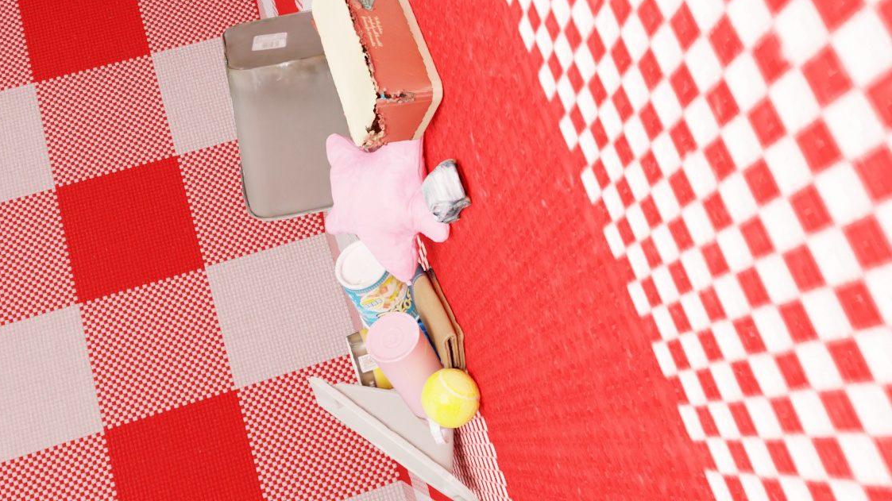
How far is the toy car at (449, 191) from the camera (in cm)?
64.5
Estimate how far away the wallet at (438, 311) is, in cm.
86.1
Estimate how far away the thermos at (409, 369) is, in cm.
87.8
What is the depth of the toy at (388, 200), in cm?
78.2
